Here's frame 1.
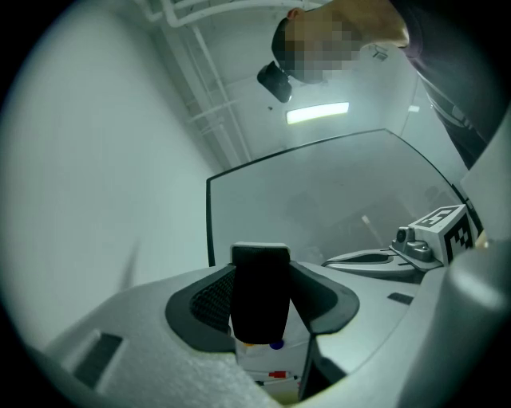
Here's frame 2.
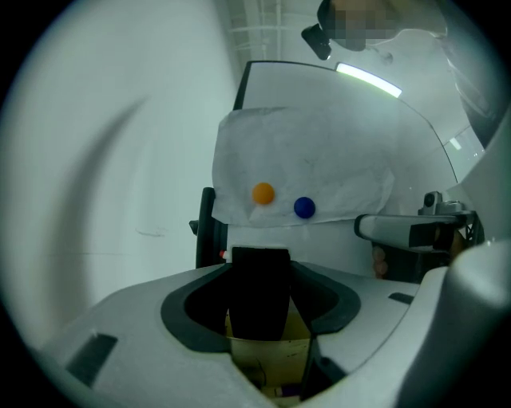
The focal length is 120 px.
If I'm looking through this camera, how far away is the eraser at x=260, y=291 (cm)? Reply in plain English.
The eraser at x=260, y=291 sits 8.8 cm from the camera.
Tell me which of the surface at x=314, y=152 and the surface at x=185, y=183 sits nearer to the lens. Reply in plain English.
Looking at the surface at x=314, y=152 and the surface at x=185, y=183, the camera sits closer to the surface at x=314, y=152.
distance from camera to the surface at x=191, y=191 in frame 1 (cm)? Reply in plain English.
The distance from the camera to the surface at x=191, y=191 in frame 1 comes out to 98.5 cm.
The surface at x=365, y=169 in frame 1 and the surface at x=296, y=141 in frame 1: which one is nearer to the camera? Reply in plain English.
When the surface at x=365, y=169 in frame 1 and the surface at x=296, y=141 in frame 1 are compared by distance to the camera, the closer is the surface at x=365, y=169 in frame 1.
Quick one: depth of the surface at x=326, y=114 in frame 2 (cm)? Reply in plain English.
From the look of it, the surface at x=326, y=114 in frame 2 is 17.4 cm from the camera.
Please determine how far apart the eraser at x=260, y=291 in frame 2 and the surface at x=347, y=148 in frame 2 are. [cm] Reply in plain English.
The distance from the eraser at x=260, y=291 in frame 2 to the surface at x=347, y=148 in frame 2 is 23.1 cm.
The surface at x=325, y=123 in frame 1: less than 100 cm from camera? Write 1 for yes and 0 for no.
0
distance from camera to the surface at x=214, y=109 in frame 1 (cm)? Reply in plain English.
The surface at x=214, y=109 in frame 1 lies at roughly 124.1 cm from the camera.
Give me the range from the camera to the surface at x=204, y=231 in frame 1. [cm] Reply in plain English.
In camera coordinates, the surface at x=204, y=231 in frame 1 has a depth of 95.0 cm.
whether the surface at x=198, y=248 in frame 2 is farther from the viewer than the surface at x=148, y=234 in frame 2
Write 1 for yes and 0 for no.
0
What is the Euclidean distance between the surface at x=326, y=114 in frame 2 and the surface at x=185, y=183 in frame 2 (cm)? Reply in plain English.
As the crow flies, the surface at x=326, y=114 in frame 2 to the surface at x=185, y=183 in frame 2 is 38.7 cm.
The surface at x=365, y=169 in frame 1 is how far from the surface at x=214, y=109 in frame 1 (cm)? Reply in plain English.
The surface at x=365, y=169 in frame 1 lies at a distance from the surface at x=214, y=109 in frame 1 of about 167.4 cm.
